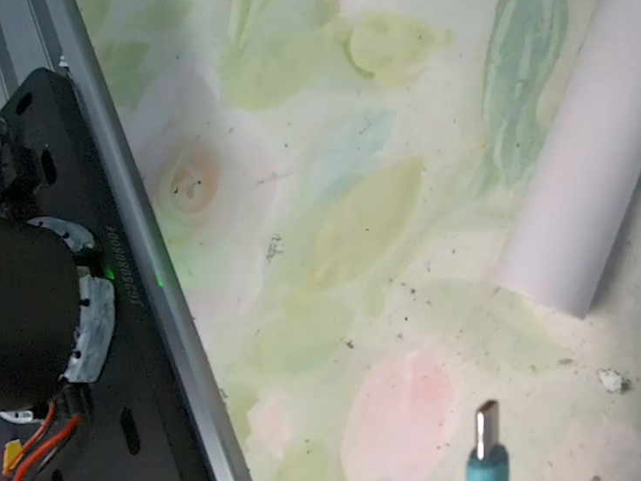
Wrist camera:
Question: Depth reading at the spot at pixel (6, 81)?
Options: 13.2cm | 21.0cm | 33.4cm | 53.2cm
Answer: 33.4cm

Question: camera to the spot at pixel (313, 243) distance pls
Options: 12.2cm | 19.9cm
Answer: 19.9cm

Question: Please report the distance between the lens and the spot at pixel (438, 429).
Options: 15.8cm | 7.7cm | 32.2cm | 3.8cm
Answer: 15.8cm

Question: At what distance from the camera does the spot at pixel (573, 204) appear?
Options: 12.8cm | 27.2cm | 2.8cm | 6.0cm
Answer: 12.8cm

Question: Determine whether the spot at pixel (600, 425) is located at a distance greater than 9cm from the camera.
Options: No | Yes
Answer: Yes

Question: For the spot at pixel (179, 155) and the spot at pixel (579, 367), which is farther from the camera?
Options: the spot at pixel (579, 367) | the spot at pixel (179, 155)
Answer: the spot at pixel (179, 155)

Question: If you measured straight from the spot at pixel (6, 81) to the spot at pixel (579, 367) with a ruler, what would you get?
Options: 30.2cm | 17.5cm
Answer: 30.2cm

